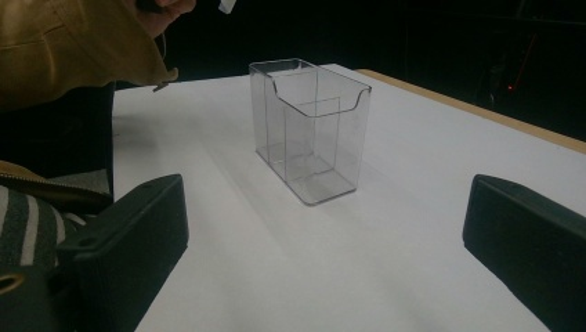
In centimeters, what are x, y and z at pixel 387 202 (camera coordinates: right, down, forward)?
(8.9, 3.5, 28.2)

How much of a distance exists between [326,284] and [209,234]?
3.92 inches

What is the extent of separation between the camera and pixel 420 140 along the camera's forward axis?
397mm

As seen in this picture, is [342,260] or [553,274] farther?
[342,260]

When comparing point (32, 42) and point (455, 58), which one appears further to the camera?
point (455, 58)

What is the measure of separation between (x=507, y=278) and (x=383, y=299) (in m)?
0.133

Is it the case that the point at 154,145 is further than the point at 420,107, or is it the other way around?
the point at 420,107

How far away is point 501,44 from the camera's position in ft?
5.067

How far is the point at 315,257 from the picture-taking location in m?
0.222

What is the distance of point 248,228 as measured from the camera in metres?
0.245

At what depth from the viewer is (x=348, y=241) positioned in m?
0.238

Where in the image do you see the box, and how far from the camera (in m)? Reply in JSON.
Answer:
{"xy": [311, 127], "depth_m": 0.235}

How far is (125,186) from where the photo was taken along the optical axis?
0.289 metres

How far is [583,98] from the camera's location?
139.9 cm

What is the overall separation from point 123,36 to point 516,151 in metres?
0.480

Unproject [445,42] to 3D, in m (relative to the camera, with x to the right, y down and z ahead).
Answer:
(0.837, -0.675, 1.632)

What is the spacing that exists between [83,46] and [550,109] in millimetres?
1937

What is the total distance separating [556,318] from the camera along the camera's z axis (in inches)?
2.50
